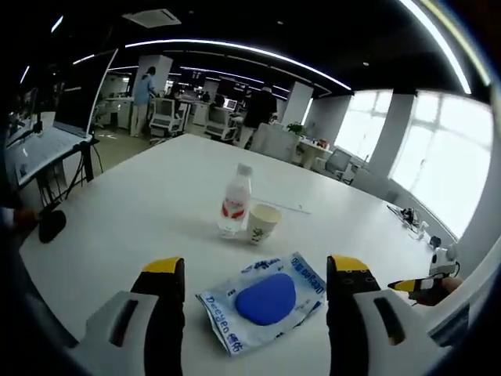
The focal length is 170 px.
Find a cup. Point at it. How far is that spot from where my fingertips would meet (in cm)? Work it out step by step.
Where the fingertips would meet: pixel (252, 250), depth ~ 12.4 cm
Cup: pixel (264, 217), depth ~ 36.1 cm
Ahead = object depth - fingertip depth = 36.1 - 12.4 = 23.7 cm
Right of the fingertips ~ 2.3 cm
Down from the fingertips ~ 1.8 cm
Total distance = sqrt(ahead**2 + right**2 + down**2) = sqrt(23.7**2 + 2.3**2 + 1.8**2) = 23.9 cm
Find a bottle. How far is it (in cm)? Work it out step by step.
Location: (237, 197)
Edges: (225, 198), (248, 204)
Apparent size = sqrt((248 - 225)**2 + (204 - 198)**2) = 24 px
Actual size ~ 4.7 cm
Depth = focal length * actual size / apparent size = 170 * 4.7 / 24 = 33.3 cm
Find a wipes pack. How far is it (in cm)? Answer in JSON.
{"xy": [223, 297], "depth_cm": 18.8}
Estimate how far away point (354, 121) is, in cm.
339.7
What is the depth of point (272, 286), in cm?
23.0
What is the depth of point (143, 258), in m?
0.233
